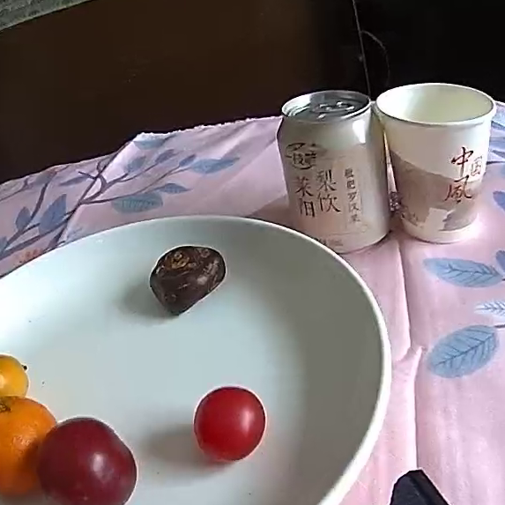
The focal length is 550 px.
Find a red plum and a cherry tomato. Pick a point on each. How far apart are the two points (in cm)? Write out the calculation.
Red plum: at (85, 465), depth ≈ 19.6 cm
Cherry tomato: at (228, 422), depth ≈ 21.3 cm
Gap across the image ≈ 5.6 cm
Depth gap = 21.3 - 19.6 = 1.7 cm
Total distance = √(gap across the image² + depth gap²) = √(5.6² + 1.7²) = 5.9 cm
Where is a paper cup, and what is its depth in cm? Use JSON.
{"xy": [436, 162], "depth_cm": 26.7}
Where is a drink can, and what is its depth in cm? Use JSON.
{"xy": [333, 172], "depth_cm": 28.8}
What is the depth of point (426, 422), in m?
0.215
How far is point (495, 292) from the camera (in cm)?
25.5
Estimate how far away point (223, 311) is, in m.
0.301
